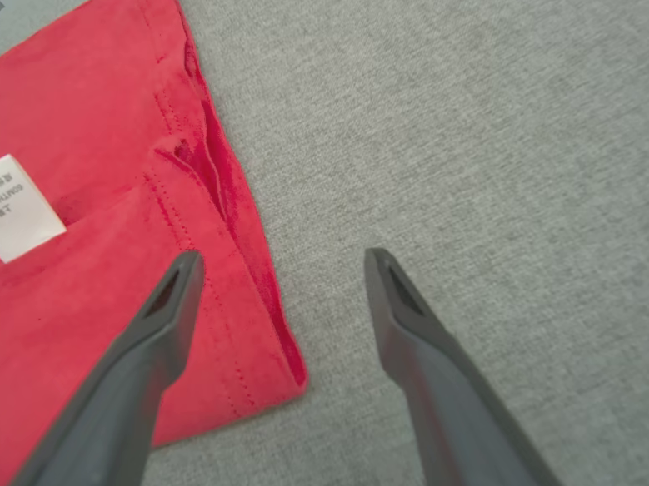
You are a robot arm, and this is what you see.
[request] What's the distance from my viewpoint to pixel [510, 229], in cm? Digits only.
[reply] 12.0
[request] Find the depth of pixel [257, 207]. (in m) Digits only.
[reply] 0.138
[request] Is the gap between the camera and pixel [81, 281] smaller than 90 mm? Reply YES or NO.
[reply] NO
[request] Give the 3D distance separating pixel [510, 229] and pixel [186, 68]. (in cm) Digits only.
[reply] 13.6
